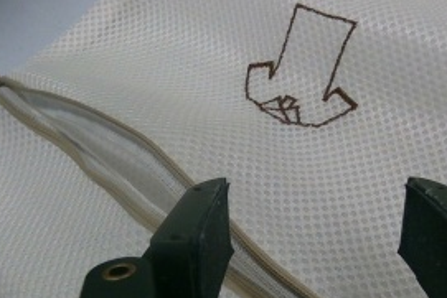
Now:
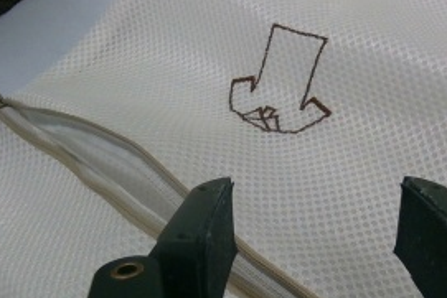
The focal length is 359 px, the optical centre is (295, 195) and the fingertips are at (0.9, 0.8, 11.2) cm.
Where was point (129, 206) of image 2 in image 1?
[134, 202]
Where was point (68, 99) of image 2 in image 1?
[70, 81]
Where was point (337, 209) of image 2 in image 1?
[359, 214]
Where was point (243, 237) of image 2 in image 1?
[252, 237]
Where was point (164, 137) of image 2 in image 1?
[175, 127]
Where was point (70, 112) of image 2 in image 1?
[71, 96]
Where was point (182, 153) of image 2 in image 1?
[194, 147]
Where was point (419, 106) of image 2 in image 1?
out of view
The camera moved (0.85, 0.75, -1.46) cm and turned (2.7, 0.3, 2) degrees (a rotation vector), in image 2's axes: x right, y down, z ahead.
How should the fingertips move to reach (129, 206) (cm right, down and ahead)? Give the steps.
Match in image 1: (134, 202)
Lens distortion: small
Corrected for the turn = (134, 202) rotated by (-2.7, -0.3, -2) degrees = (132, 225)
Shift in y = 225 - 206 = 19 px
Pixels from centre = 225 - 195 = 30 px
Depth = (focal length · move down - pixels from centre · move ahead) / shift = (359 · 0.75 - 30 · (-1.46)) / 19 = (269.25 - (-43.8)) / 19 = 313.05 / 19 = 16.5 cm
Right of the camera = (x - centre x) · depth / focal length = (129 - 295) · 16.5 / 359 = -7.6 cm
Down from the camera = (y - centre y) · depth / focal length = (206 - 195) · 16.5 / 359 = 0.5 cm
From the fingertips = (right, down, depth) - fingertips = (-7.6, 0.5, 16.5) - (0.9, 0.8, 11.2) = (-8.5, -0.3, 5.3) cm
Between the fingers? no
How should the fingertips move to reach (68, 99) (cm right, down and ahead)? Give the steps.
Match in image 1: (70, 81)
Lens distortion: small
Corrected for the turn = (70, 81) rotated by (-2.7, -0.3, -2) degrees = (67, 107)
Shift in y = 107 - 99 = 8 px, too small to triangulate
Depth by eye ≈ 19.7 cm
Right of the camera = (x - centre x) · depth / focal length = (68 - 295) · 19.7 / 359 = -12.5 cm
Down from the camera = (y - centre y) · depth / focal length = (99 - 195) · 19.7 / 359 = -5.3 cm
From the fingertips = (right, down, depth) - fingertips = (-12.5, -5.3, 19.7) - (0.9, 0.8, 11.2) = (-13.4, -6.1, 8.5) cm
Between the fingers? no
